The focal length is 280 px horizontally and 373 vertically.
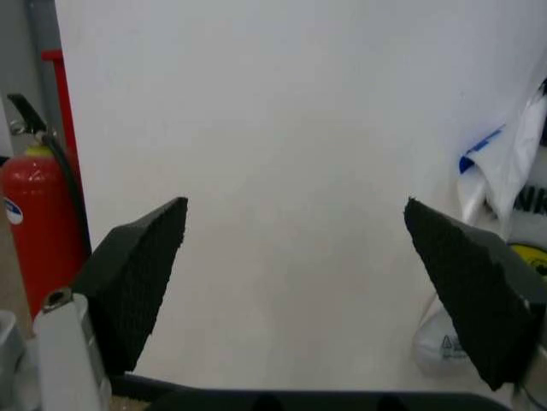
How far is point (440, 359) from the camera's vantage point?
0.469 metres

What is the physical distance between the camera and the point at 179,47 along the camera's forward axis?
0.467 metres

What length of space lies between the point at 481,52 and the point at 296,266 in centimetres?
38.1

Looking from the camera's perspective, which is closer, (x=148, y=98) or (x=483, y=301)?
(x=483, y=301)

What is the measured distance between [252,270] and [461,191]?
1.180 feet

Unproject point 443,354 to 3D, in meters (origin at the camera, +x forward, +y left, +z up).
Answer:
(0.469, -0.291, -0.190)

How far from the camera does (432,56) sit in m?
0.412

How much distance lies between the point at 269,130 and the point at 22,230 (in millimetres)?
531

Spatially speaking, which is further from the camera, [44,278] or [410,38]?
[44,278]

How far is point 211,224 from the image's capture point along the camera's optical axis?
1.736ft

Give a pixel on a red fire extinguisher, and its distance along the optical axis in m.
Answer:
[35, 223], 0.559 m

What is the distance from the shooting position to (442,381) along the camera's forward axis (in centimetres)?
52.0

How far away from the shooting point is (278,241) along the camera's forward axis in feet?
1.691

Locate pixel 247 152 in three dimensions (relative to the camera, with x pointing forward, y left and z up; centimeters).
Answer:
(48.8, 4.3, 6.9)

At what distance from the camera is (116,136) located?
1.711 ft

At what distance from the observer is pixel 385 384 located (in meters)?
0.548

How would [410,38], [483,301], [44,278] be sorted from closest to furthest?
[483,301] → [410,38] → [44,278]

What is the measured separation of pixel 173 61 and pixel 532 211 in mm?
603
